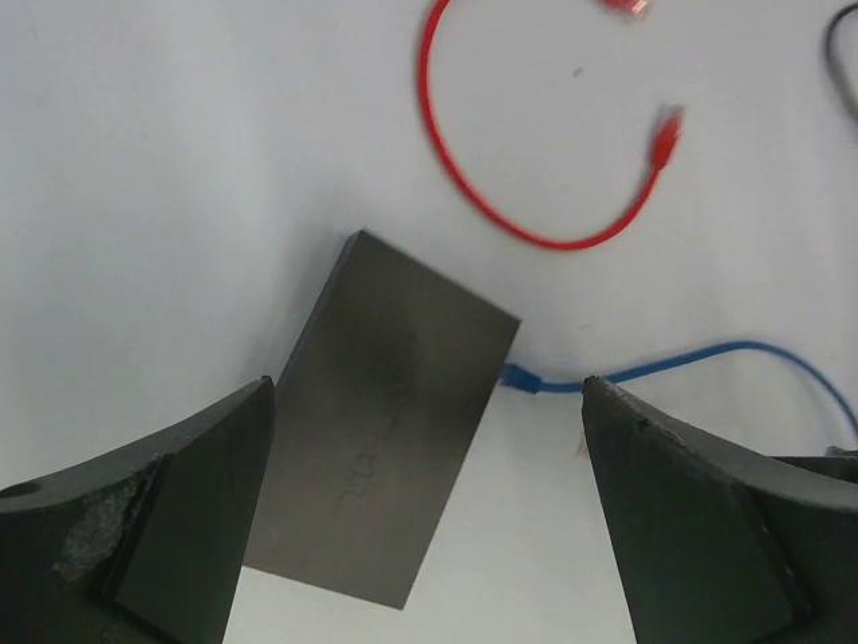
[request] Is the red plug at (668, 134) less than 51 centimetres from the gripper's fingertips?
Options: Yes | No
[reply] Yes
